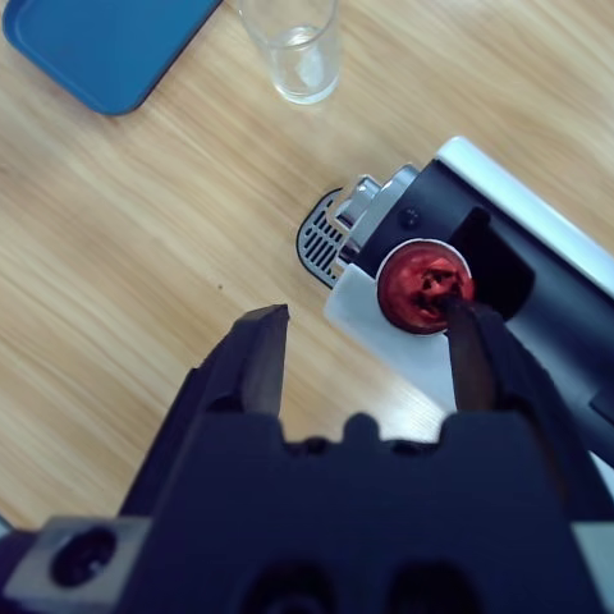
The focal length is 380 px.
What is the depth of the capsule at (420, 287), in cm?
13.6
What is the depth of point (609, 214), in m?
0.35
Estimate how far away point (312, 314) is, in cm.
36.1
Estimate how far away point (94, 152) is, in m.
0.35
